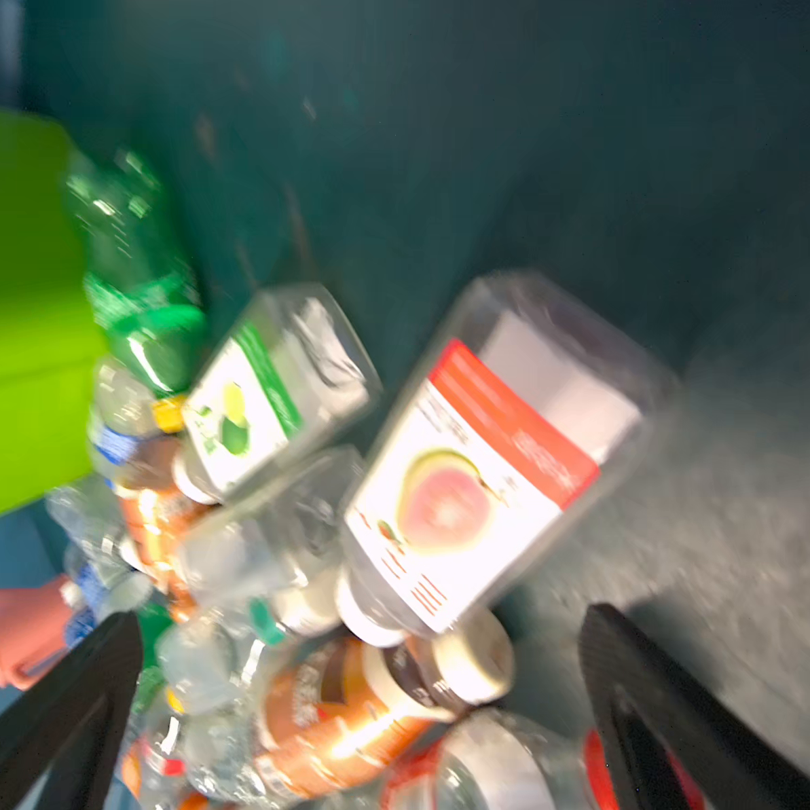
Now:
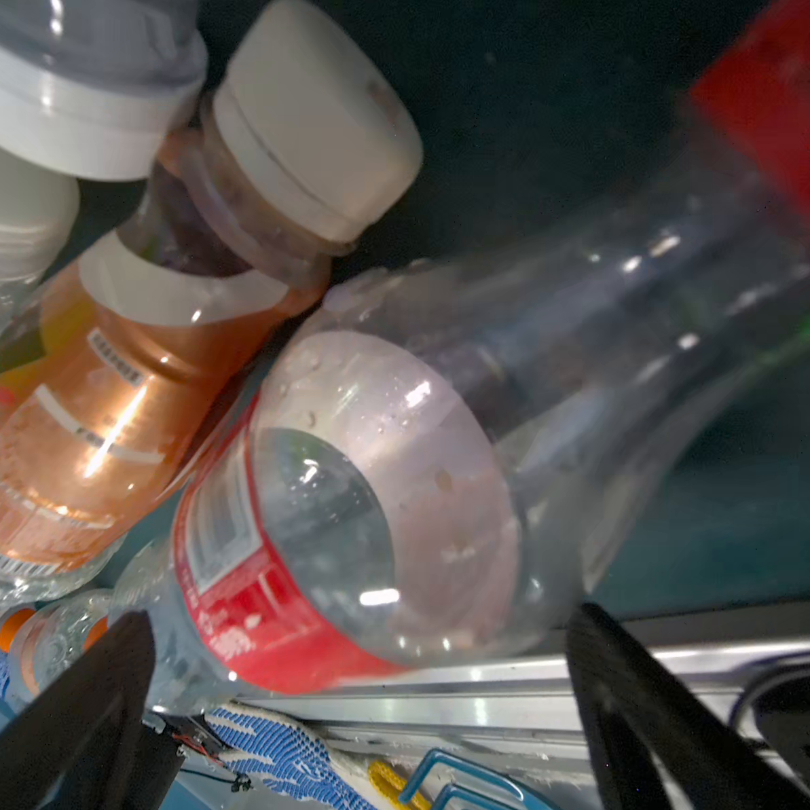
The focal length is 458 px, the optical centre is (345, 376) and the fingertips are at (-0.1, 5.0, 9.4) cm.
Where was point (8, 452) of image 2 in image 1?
[316, 740]
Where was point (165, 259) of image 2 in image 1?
[409, 692]
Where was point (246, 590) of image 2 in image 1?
out of view
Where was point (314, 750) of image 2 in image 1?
out of view
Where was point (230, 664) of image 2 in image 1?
out of view
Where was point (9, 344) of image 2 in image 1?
[327, 688]
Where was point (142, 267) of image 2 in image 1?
[399, 692]
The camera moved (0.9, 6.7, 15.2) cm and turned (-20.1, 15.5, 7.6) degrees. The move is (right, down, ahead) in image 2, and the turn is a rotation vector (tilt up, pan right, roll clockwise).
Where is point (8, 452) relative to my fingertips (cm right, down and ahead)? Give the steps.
In image 1: (316, 740)
Lens distortion: small
Corrected for the turn = (316, 740) rotated by (20.1, -15.5, -7.6) degrees = (236, 544)
Disparity in x = 236 - 8 = 228 px
Pixels from centre = 236 - 345 = -109 px
Depth = (focal length * move right - pixels from centre * move ahead) / disparity = (458 * 0.9 - (-109) * 15.2) / 228 = (412.2 - (-1656.8)) / 228 = 2069 / 228 = 9.1 cm
Right of the camera = (x - centre x) * depth / focal length = (8 - 345) * 9.1 / 458 = -6.7 cm
Down from the camera = (y - centre y) * depth / focal length = (452 - 376) * 9.1 / 458 = 1.5 cm
From the fingertips = (right, down, depth) - fingertips = (-6.7, 1.5, 9.1) - (-0.1, 5.0, 9.4) = (-6.6, -3.5, -0.3) cm
Would the fingertips close on that exact spot? no
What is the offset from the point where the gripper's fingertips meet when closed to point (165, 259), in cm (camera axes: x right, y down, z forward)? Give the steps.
In image 1: (409, 692)
Lens distortion: small, but non-square pixels can throw off triangulation
Estimated depth ≈ 7.5 cm
Right of the camera = (x - centre x) * depth / focal length = (165 - 345) * 7.5 / 458 = -2.9 cm
Down from the camera = (y - centre y) * depth / focal length = (259 - 376) * 7.5 / 458 = -1.9 cm
From the fingertips = (right, down, depth) - fingertips = (-2.9, -1.9, 7.5) - (-0.1, 5.0, 9.4) = (-2.8, -6.9, -1.9) cm
Would the fingertips close on that exact spot? no
